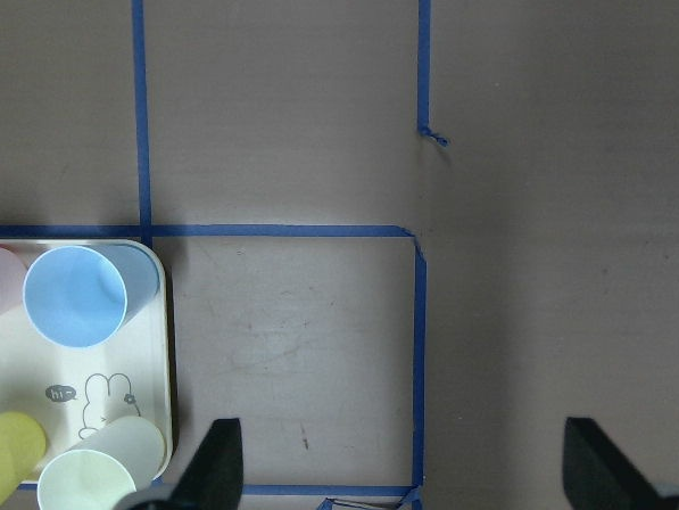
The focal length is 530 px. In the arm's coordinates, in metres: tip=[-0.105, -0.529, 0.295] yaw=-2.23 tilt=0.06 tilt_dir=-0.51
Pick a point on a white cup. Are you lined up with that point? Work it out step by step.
White cup: pixel (117, 461)
Going straight down, the gripper lands at: (386, 284)
Gap right in the image ≈ -0.208 m
Gap up in the image ≈ -0.120 m
Image right, in the arm's axes = (cos(yaw), sin(yaw)) = (cos(-2.23), sin(-2.23)) = (-0.612, -0.790)
Image up, in the arm's axes = (-sin(yaw), cos(yaw)) = (0.790, -0.612)
Move = gap right × image right + gap up × image up = -0.208 × (-0.612, -0.790) + (-0.120) × (0.790, -0.612) = (0.032, 0.238) m
New position = tip + move = (-0.105, -0.529) + (0.032, 0.238) = (-0.073, -0.291) m
Length of the move = √(0.032² + 0.238²) = 0.240 m
Lined up (within 0.02 m)? 0.240 ≥ 0.02, so no
